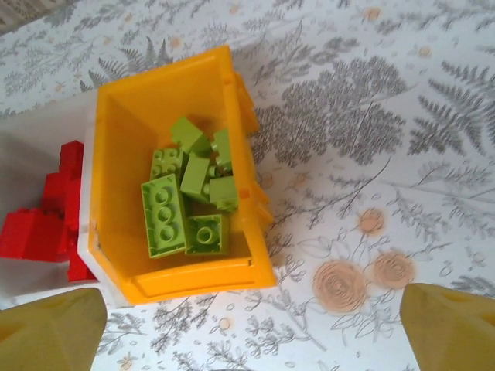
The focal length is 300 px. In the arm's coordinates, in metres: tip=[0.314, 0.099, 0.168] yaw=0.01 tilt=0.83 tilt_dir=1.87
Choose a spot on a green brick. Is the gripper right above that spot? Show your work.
Green brick: pixel (209, 229)
Going straight down, the gripper lands at: (313, 296)
Offset right in the image ≈ -0.075 m
Offset up in the image ≈ 0.052 m
Image right, in the arm's axes = (cos(yaw), sin(yaw)) = (cos(0.01), sin(0.01)) = (1.000, 0.010)
Image up, in the arm's axes = (-sin(yaw), cos(yaw)) = (-0.010, 1.000)
Move = offset right × image right + offset up × image up = -0.075 × (1.000, 0.010) + 0.052 × (-0.010, 1.000) = (-0.076, 0.051) m
Target = tip + move = (0.314, 0.099) + (-0.076, 0.051) = (0.238, 0.150) m
Length of the move = √((-0.076)² + 0.051²) = 0.092 m
Lined up (within 0.02 m)? 0.092 ≥ 0.02, so no
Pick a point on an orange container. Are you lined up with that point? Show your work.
Orange container: pixel (199, 88)
Going straight down, the gripper lands at: (313, 296)
Offset right in the image ≈ -0.072 m
Offset up in the image ≈ 0.166 m
Image right, in the arm's axes = (cos(yaw), sin(yaw)) = (cos(0.01), sin(0.01)) = (1.000, 0.010)
Image up, in the arm's axes = (-sin(yaw), cos(yaw)) = (-0.010, 1.000)
Move = offset right × image right + offset up × image up = -0.072 × (1.000, 0.010) + 0.166 × (-0.010, 1.000) = (-0.074, 0.165) m
Target = tip + move = (0.314, 0.099) + (-0.074, 0.165) = (0.240, 0.264) m
Length of the move = √((-0.074)² + 0.165²) = 0.181 m
Lined up (within 0.02 m)? 0.181 ≥ 0.02, so no
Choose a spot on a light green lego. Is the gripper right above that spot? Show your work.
Light green lego: pixel (167, 231)
Going straight down, the gripper lands at: (313, 296)
Offset right in the image ≈ -0.107 m
Offset up in the image ≈ 0.051 m
Image right, in the arm's axes = (cos(yaw), sin(yaw)) = (cos(0.01), sin(0.01)) = (1.000, 0.010)
Image up, in the arm's axes = (-sin(yaw), cos(yaw)) = (-0.010, 1.000)
Move = offset right × image right + offset up × image up = -0.107 × (1.000, 0.010) + 0.051 × (-0.010, 1.000) = (-0.108, 0.050) m
Target = tip + move = (0.314, 0.099) + (-0.108, 0.050) = (0.206, 0.149) m
Length of the move = √((-0.108)² + 0.050²) = 0.119 m
Lined up (within 0.02 m)? 0.119 ≥ 0.02, so no
